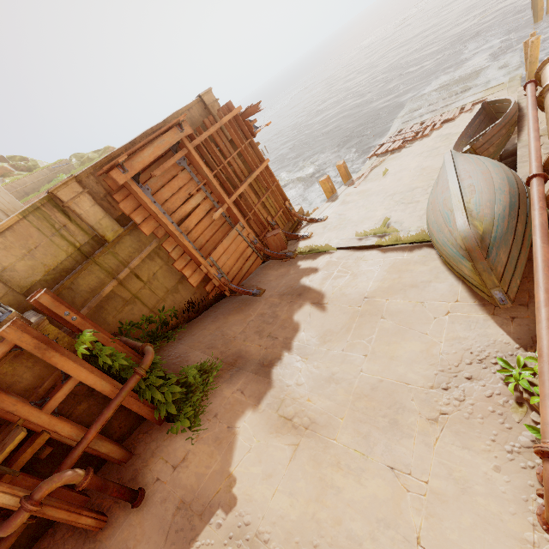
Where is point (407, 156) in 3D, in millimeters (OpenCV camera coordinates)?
(6175, -5495, 12789)

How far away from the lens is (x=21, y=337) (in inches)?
146

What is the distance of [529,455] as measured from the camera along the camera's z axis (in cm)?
290

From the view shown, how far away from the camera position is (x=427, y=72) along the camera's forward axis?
28812 millimetres

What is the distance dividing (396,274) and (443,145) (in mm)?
9269

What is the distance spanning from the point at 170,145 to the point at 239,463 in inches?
281

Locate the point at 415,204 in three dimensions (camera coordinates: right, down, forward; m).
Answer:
(4.18, -2.07, 8.14)

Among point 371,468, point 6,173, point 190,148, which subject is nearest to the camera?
point 371,468

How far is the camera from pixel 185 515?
3.81 meters

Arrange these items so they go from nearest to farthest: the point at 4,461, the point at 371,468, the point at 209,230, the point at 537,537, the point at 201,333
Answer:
the point at 537,537 < the point at 371,468 < the point at 4,461 < the point at 201,333 < the point at 209,230

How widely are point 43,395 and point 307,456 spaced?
3.93 m

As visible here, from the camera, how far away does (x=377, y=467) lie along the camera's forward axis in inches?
137

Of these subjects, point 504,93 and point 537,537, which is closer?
point 537,537

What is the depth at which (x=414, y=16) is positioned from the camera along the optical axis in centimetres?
6838

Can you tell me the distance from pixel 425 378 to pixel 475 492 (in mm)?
1355

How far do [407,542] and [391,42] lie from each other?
79.1 m

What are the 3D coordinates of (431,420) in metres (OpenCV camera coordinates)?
(2.05, 1.90, 3.57)

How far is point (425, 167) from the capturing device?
10422 mm

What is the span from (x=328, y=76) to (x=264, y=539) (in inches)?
3595

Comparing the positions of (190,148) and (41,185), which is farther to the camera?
(41,185)

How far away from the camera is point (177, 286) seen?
768 cm

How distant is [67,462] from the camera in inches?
156
